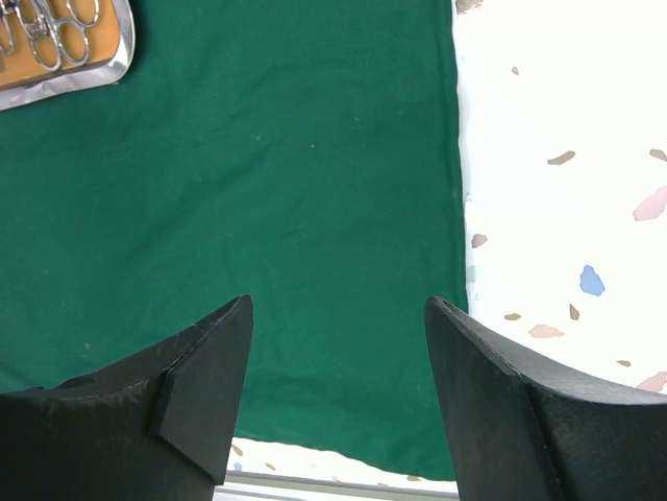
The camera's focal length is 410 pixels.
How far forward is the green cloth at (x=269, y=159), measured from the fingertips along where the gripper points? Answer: 5.8 in
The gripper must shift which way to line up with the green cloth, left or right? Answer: Left
